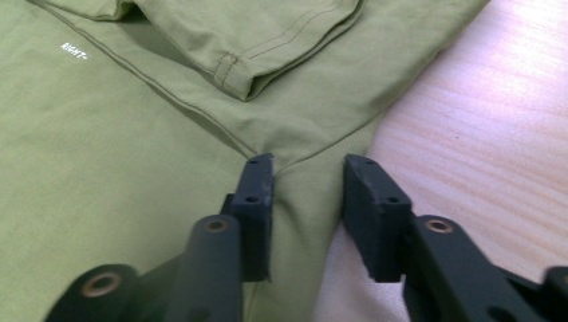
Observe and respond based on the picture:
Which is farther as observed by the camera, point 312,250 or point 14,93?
point 14,93

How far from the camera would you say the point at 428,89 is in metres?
0.139

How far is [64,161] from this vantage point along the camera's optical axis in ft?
0.403

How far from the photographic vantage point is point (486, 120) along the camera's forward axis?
5.12 inches

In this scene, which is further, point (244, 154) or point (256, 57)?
point (256, 57)

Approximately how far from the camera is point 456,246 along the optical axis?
0.061 m

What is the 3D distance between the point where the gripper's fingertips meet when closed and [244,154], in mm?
27

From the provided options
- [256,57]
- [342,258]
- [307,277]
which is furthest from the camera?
[256,57]

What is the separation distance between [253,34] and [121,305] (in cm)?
13.1

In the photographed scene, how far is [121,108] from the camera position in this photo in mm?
135

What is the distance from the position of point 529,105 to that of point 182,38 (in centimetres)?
16.5

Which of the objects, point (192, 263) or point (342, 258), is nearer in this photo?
point (192, 263)

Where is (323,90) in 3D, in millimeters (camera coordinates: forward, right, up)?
(124, 17, 30)

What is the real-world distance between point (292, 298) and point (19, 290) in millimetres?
97

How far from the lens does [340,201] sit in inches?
3.57

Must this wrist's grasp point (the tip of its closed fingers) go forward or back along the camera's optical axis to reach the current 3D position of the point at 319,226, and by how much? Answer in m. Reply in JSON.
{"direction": "back", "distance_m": 0.029}

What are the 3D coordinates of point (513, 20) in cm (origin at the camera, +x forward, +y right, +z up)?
(16.0, 12.8, 7.8)

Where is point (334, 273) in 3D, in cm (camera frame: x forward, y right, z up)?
(10.2, 1.8, -3.9)

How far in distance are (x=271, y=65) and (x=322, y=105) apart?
1.21 inches

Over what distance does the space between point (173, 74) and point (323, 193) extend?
0.099 metres

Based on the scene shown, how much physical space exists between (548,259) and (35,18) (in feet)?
0.896

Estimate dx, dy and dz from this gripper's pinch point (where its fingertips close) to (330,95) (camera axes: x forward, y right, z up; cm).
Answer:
(1.2, 1.1, 3.6)

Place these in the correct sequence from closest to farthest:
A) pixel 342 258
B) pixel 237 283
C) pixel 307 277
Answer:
pixel 237 283, pixel 307 277, pixel 342 258

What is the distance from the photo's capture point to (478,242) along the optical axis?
10.6 cm

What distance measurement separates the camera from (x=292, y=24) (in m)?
0.149

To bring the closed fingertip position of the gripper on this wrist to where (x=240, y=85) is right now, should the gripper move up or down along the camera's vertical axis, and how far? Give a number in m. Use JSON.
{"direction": "up", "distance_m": 0.042}

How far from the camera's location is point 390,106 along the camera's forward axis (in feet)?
0.442
